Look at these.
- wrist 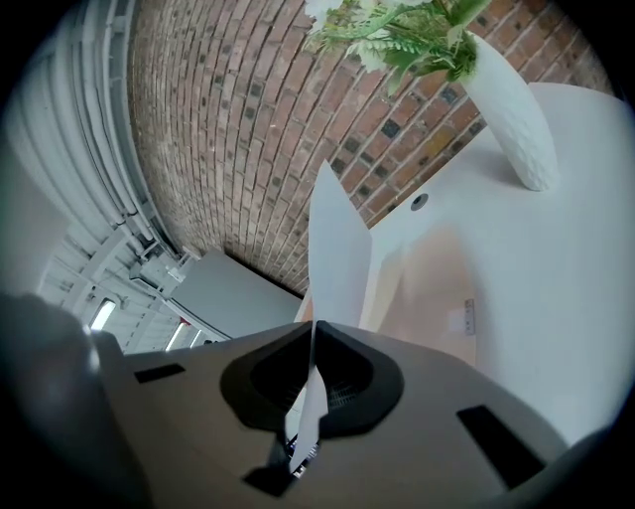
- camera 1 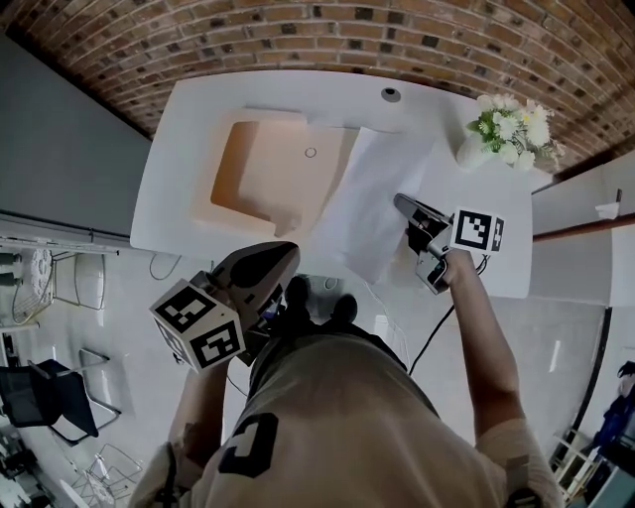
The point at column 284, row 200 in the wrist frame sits 58.6 cm from the camera.
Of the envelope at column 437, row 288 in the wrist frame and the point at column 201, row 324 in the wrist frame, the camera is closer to the envelope at column 437, row 288 in the wrist frame.
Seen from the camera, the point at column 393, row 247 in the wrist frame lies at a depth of 35.3 cm.
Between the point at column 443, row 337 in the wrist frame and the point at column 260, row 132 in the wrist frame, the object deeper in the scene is the point at column 260, row 132 in the wrist frame.
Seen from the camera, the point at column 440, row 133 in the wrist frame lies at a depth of 25.8 cm.
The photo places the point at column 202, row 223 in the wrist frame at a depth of 95.9 cm.
